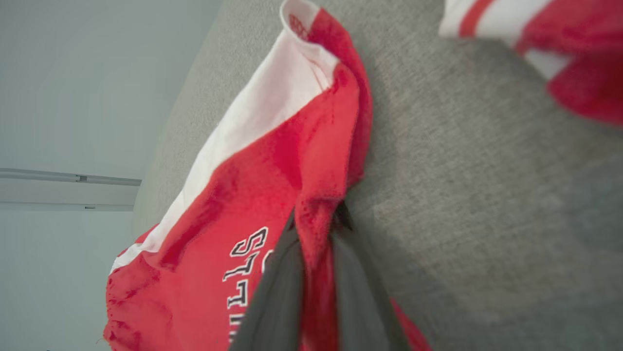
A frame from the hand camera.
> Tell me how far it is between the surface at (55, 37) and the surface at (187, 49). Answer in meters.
0.269 meters
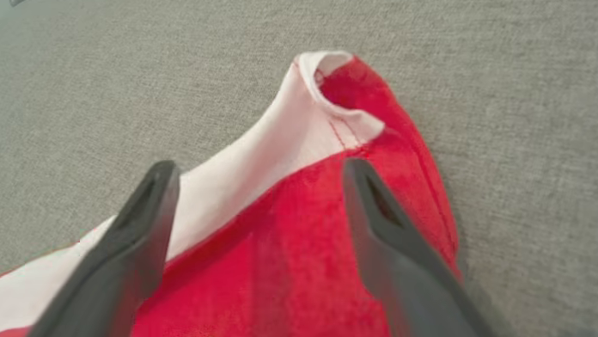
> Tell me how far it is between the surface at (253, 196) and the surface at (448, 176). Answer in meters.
0.059 meters
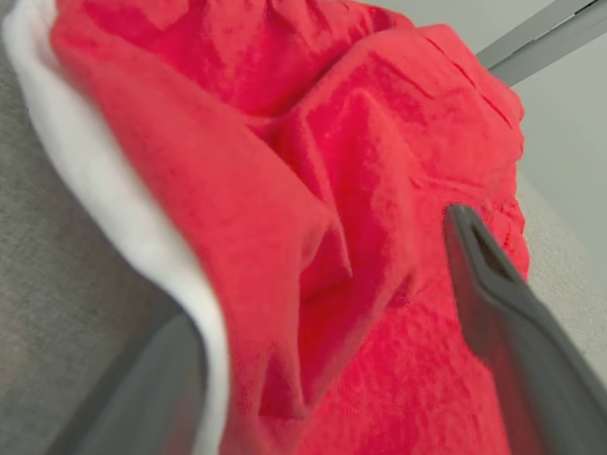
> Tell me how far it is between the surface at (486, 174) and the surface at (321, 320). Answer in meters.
0.086 meters
